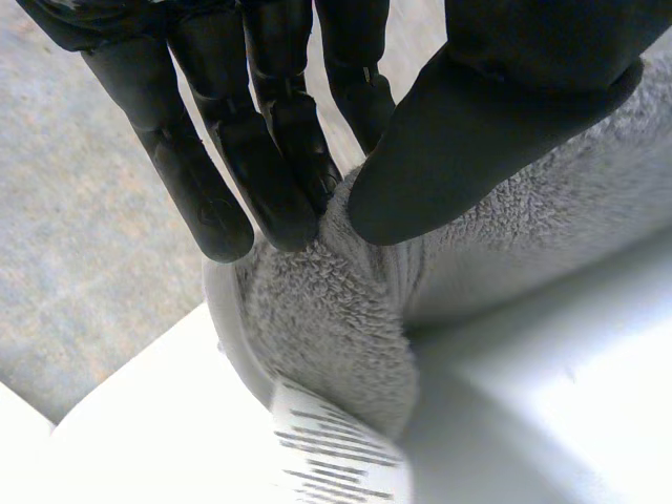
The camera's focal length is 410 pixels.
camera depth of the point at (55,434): 530 mm
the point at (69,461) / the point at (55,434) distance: 134 mm
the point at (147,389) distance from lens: 475 mm
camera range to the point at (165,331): 607 mm
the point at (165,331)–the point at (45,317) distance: 153 mm
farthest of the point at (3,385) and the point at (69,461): The point at (3,385)
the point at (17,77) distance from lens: 500 mm
